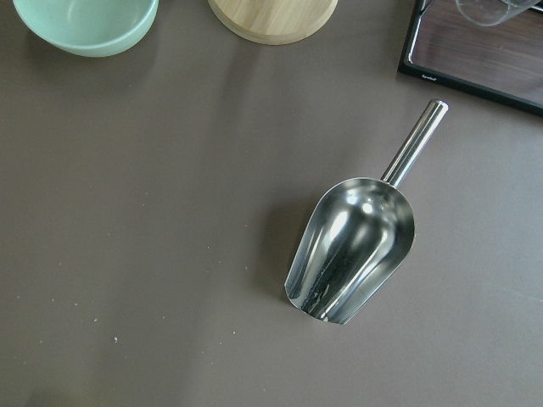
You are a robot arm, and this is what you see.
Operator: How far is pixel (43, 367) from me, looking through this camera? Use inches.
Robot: 14.5 inches, roughly.
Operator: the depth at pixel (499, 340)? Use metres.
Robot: Estimated at 0.401 metres.
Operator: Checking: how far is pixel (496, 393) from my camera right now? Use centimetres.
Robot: Approximately 39.4 centimetres.
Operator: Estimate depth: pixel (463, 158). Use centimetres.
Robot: It's 42.4 centimetres away.
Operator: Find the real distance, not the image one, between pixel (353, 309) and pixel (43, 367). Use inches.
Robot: Roughly 11.8 inches in a straight line.
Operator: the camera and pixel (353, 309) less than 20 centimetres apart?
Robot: no
